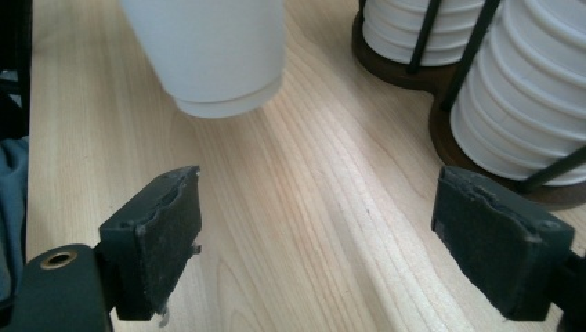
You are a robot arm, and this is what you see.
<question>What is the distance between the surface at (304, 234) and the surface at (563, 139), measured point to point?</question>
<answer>That's roughly 13.3 centimeters.</answer>
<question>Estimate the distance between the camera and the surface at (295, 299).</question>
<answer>Depth: 16.7 centimeters.</answer>
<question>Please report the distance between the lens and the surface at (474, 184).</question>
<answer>It's 7.7 centimeters away.</answer>
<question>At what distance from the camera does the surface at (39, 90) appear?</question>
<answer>I'd say 28.0 centimeters.</answer>
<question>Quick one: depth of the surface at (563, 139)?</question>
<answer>Somewhere near 12.9 centimeters.</answer>
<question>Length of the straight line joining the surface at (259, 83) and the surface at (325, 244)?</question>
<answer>Roughly 9.9 centimeters in a straight line.</answer>
